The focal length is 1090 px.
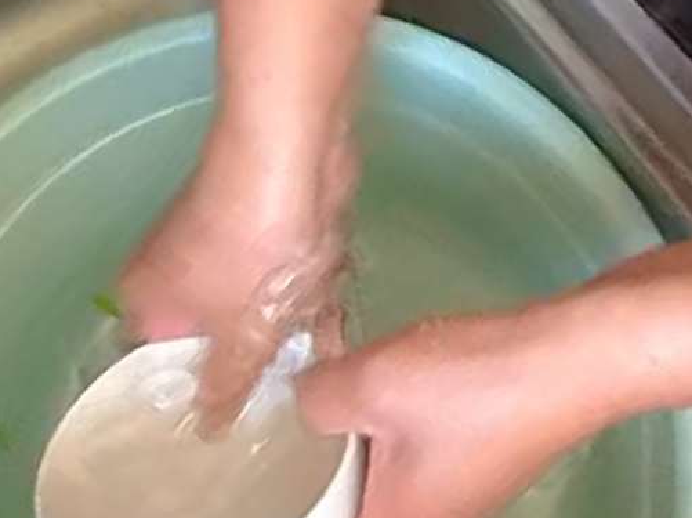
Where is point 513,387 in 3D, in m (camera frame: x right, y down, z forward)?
(0.047, 0.036, 0.306)

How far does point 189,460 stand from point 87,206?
0.215 meters

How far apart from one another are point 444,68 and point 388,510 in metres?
0.224

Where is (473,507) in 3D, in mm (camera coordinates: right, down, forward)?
(37, 73, 319)

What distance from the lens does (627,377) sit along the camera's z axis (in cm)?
29.8

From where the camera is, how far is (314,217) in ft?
1.132

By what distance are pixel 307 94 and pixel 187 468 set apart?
0.143 meters

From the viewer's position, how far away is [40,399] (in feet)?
1.909

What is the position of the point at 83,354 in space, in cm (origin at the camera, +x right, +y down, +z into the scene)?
(-14.2, 5.2, 59.5)

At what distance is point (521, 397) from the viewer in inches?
12.07

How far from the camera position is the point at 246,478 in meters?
0.383

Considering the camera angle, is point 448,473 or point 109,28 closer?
point 448,473

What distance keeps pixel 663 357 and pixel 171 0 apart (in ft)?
1.572

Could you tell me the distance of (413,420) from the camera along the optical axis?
0.311 meters

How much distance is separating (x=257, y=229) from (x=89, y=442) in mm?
100

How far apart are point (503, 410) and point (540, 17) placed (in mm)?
212

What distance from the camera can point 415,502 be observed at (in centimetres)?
31.5

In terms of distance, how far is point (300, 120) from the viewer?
0.329 metres

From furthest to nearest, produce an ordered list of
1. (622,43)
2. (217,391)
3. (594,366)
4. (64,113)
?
1. (64,113)
2. (622,43)
3. (217,391)
4. (594,366)

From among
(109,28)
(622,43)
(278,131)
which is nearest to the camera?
(278,131)

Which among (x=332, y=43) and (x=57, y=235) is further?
(x=57, y=235)

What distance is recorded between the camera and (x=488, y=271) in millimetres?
474

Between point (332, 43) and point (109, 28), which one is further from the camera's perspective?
point (109, 28)
